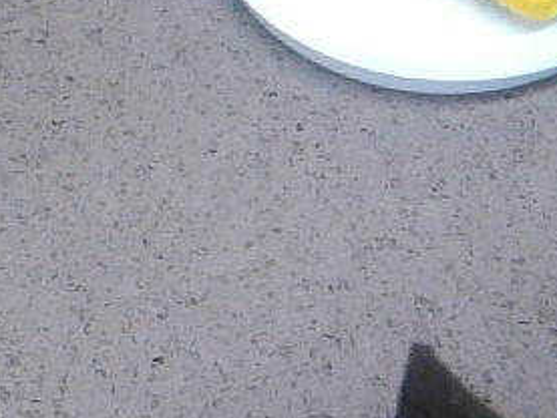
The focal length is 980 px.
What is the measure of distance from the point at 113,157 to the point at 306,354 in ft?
0.330

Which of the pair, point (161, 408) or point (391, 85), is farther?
point (391, 85)

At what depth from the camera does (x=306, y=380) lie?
31.0 centimetres

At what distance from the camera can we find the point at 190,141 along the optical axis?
35.5 centimetres

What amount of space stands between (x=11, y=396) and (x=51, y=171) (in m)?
0.084

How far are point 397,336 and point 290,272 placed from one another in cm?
4.0

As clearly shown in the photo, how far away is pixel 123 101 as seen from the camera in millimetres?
364

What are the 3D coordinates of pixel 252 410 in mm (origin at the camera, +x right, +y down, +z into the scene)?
(-8, 62, 305)

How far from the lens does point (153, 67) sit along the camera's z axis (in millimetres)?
372

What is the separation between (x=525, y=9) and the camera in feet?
1.203

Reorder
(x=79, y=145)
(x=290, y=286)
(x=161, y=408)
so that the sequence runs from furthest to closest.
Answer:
(x=79, y=145) → (x=290, y=286) → (x=161, y=408)

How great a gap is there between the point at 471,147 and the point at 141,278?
0.125 m

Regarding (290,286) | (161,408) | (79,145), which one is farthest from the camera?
(79,145)

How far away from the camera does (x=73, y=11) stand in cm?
38.6

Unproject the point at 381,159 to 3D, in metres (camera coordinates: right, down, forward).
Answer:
(0.036, -0.017, 0.352)

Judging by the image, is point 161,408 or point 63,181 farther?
point 63,181

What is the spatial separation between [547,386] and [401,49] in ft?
0.445

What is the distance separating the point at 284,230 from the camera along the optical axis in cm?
33.7

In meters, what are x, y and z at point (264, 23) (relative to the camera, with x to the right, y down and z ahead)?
(-0.005, -0.069, 0.368)

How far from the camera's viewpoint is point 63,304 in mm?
321

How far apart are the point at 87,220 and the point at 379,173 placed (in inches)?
4.06

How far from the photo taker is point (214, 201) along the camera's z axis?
1.123 feet

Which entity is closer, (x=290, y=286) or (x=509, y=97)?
(x=290, y=286)
